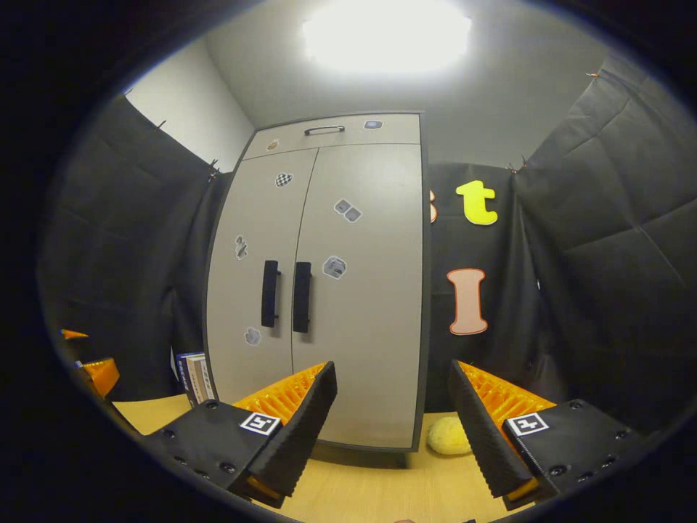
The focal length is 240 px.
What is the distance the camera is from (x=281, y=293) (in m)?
0.522

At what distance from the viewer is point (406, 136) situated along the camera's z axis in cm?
55.1

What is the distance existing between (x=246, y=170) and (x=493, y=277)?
3.444ft

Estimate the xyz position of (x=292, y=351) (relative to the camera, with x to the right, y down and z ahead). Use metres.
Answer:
(-0.135, 0.227, 0.490)

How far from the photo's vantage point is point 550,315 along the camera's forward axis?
53.6cm

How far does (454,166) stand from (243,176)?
106.2 cm

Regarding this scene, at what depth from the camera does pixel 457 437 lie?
44.2 cm

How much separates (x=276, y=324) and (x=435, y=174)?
1124 mm

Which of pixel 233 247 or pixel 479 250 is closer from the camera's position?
pixel 233 247

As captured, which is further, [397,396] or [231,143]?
[231,143]

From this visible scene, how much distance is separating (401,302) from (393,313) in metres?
0.030

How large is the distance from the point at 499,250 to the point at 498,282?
16.7 centimetres

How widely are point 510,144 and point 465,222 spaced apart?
4.030 ft

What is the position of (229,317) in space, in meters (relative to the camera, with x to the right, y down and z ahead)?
(-0.318, 0.157, 0.539)

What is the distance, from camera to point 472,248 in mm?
927

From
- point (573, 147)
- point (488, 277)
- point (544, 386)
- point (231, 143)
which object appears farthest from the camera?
point (231, 143)

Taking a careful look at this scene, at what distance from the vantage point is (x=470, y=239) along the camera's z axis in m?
0.945

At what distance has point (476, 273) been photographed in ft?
2.906

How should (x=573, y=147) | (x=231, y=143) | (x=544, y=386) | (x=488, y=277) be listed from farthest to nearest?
(x=231, y=143), (x=488, y=277), (x=544, y=386), (x=573, y=147)

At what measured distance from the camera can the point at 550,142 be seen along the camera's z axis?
499mm

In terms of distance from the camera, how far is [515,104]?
1.085m

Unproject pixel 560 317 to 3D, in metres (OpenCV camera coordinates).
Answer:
(0.642, 0.198, 0.482)

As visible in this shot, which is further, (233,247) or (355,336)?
(233,247)
